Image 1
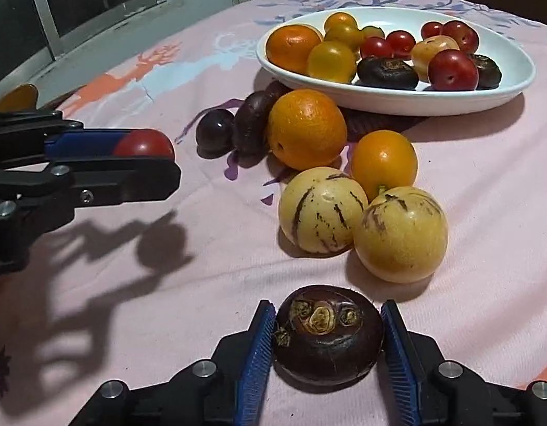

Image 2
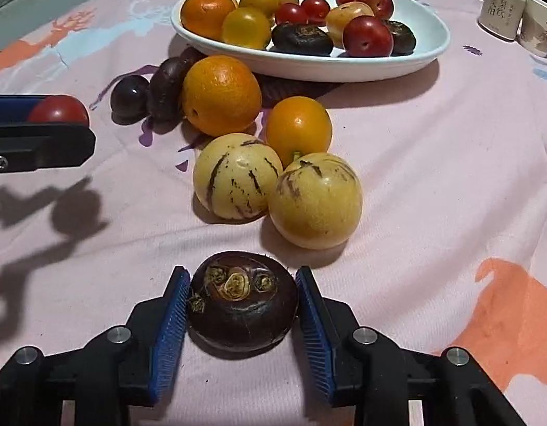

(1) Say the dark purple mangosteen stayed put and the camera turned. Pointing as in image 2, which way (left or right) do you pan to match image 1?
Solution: left
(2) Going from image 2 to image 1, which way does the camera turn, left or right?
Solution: left
